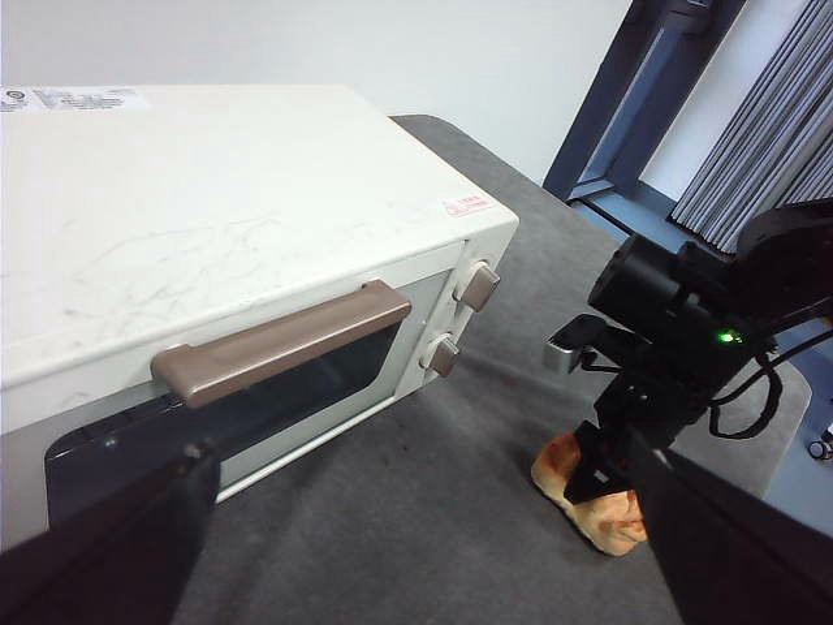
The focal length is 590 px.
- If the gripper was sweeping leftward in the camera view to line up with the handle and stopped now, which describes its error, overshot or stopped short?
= stopped short
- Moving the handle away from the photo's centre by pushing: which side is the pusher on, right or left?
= right
